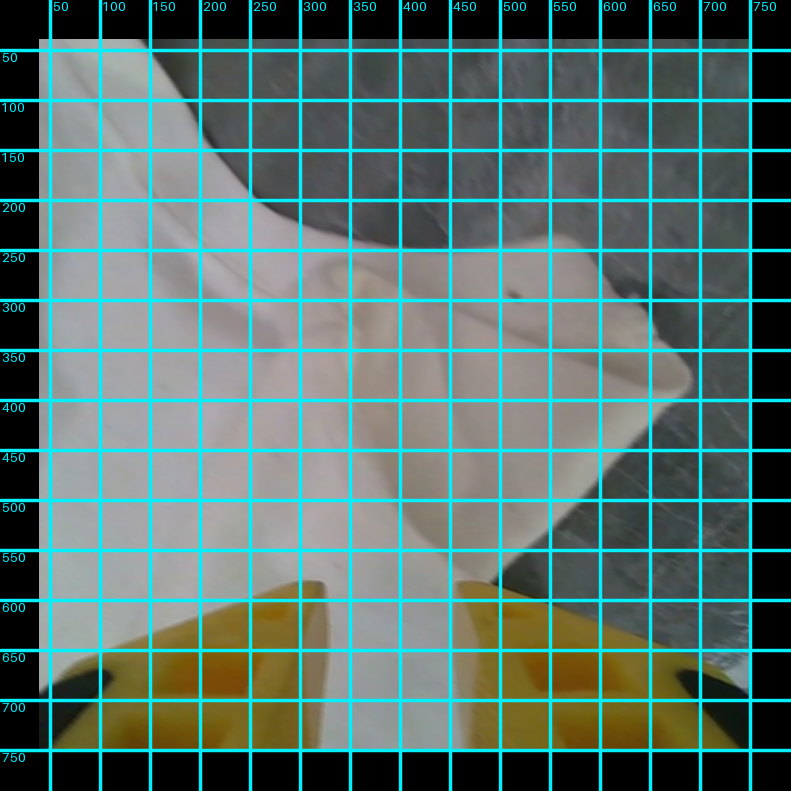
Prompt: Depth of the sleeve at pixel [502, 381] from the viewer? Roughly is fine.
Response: Its depth is about 0.14 metres.

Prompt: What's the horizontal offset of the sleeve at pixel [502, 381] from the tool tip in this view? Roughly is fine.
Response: Approximately 0.03 metres right.

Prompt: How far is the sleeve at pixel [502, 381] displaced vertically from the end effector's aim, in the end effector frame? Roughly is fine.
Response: Should be 0.01 metres up.

